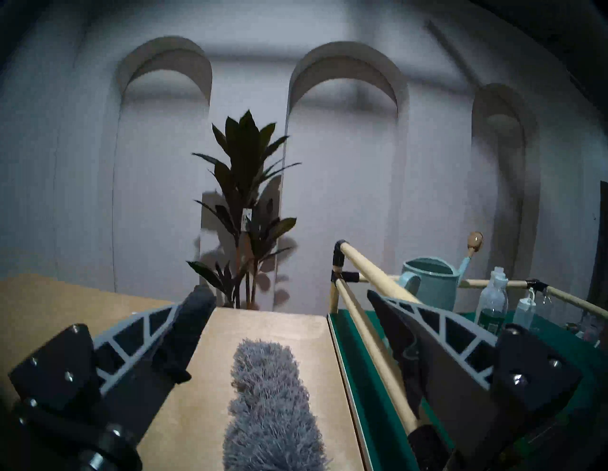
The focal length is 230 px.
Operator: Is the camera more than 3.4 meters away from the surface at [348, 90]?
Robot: no
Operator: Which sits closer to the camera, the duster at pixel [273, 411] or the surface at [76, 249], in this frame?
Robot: The duster at pixel [273, 411], it seems.
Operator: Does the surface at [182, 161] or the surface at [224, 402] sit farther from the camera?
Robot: The surface at [182, 161], by depth.
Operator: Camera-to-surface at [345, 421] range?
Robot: It's roughly 0.3 meters from the lens.
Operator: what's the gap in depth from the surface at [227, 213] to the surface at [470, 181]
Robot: Around 0.3 meters deeper.
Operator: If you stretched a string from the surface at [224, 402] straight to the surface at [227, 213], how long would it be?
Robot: Around 1.1 meters, point to point.
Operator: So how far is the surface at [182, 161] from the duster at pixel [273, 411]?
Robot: I'd say 1.7 meters.
